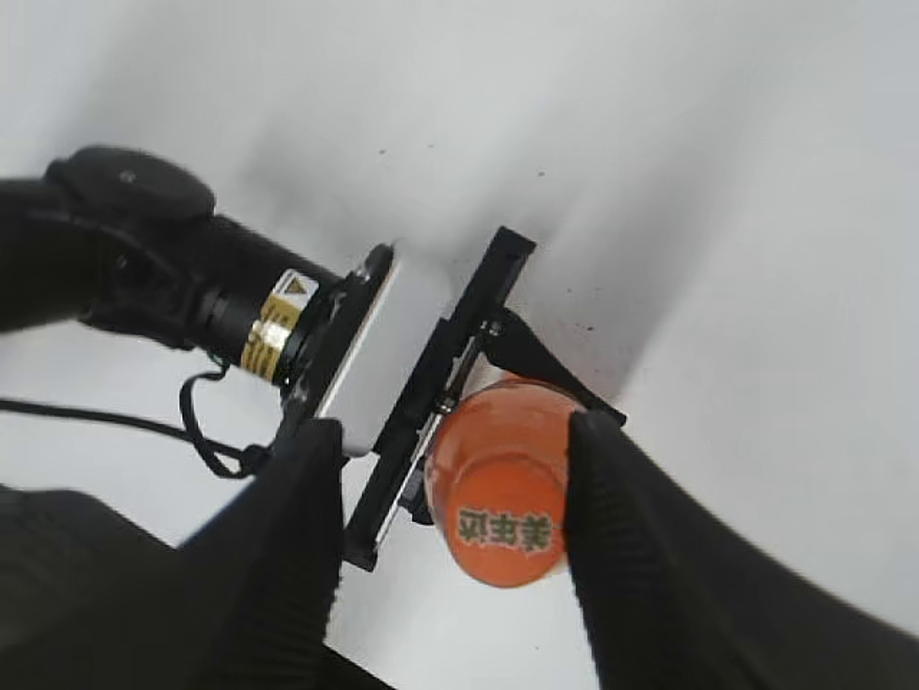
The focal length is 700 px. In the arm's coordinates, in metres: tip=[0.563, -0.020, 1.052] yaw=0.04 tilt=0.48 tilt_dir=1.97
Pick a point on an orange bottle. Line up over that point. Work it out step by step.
Orange bottle: at (496, 470)
Spot straight below the gripper: (494, 423)
Offset right in the picture ~ 0.003 m
Offset up in the picture ~ -0.008 m
Picture right, in the arm's axes = (cos(yaw), sin(yaw)) = (cos(0.04), sin(0.04)) = (0.999, 0.040)
Picture up, in the arm's axes = (-sin(yaw), cos(yaw)) = (-0.040, 0.999)
Move = offset right * picture right + offset up * picture up = 0.003 * (0.999, 0.040) + (-0.008) * (-0.040, 0.999) = (0.003, -0.008) m
Target = tip + move = (0.563, -0.020) + (0.003, -0.008) = (0.566, -0.028) m
Distance to move = sqrt(0.003**2 + (-0.008)**2) = 0.009 m
Lined up already (within 0.02 m)? 0.009 < 0.02, so yes
